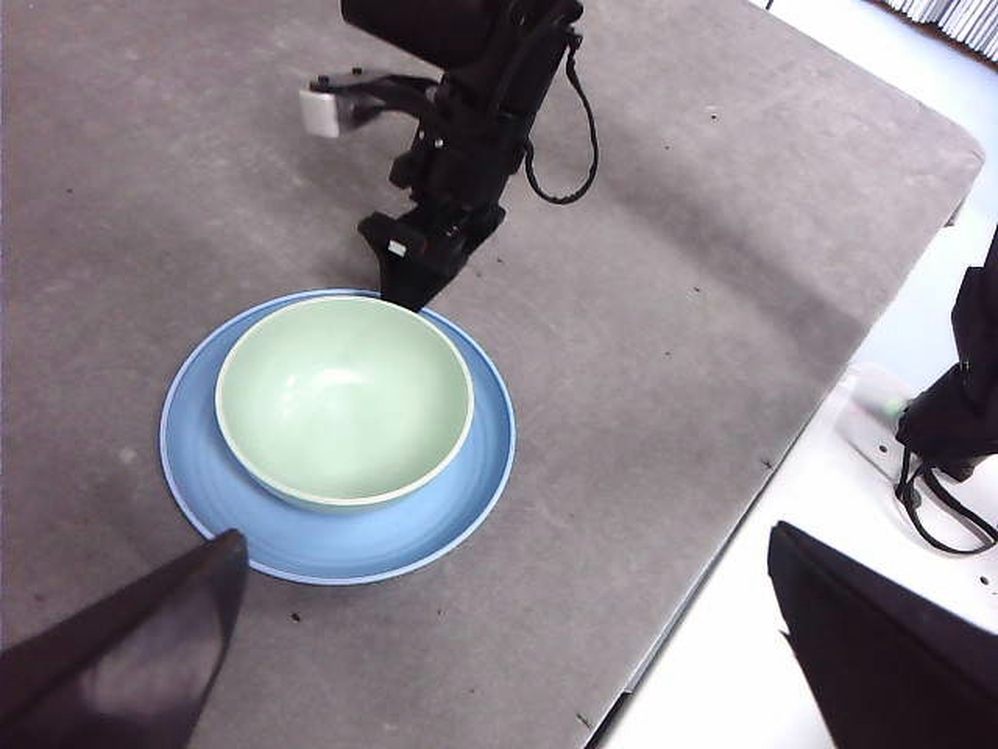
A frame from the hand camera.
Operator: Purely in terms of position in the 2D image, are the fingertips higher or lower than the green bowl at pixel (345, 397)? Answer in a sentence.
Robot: The fingertips are lower in the 2D image.
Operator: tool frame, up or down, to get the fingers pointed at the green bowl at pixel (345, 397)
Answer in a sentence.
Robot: In the tool frame, pointing straight at the green bowl at pixel (345, 397) requires the gripper to move down.
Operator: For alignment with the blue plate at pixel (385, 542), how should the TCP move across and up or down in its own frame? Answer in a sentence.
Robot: It's 70 millimetres to the left and 153 millimetres down in the gripper's frame.
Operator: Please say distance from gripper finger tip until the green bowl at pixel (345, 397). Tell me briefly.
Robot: roughly 339 millimetres
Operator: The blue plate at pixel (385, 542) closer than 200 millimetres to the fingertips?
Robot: No.
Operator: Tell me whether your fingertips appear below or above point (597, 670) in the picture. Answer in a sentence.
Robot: The fingertips appear above point (597, 670) in the picture.
